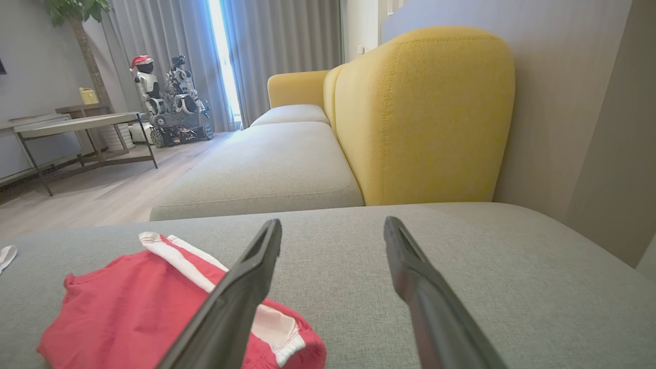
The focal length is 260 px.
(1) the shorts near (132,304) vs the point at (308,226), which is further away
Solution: The point at (308,226).
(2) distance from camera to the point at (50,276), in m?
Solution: About 0.317 meters.
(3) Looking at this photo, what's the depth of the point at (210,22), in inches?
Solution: About 130.7 inches.
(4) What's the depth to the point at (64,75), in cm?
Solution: About 253.8 centimeters.
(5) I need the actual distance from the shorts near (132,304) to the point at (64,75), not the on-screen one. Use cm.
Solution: About 359.3 centimeters.
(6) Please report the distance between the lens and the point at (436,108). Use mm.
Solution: About 528 millimeters.
